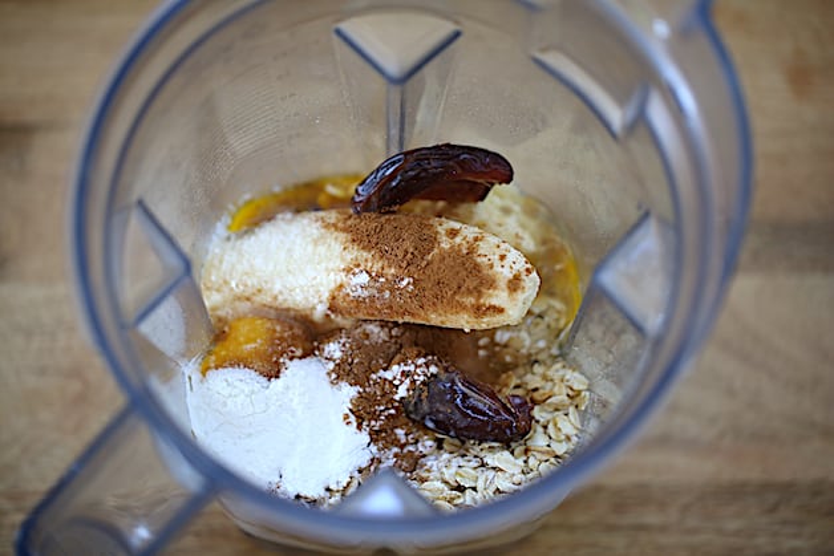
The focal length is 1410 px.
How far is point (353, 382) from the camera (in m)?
0.349
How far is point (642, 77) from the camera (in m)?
0.317
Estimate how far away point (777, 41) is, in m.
0.422
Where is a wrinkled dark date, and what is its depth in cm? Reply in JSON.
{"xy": [432, 177], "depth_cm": 35.6}
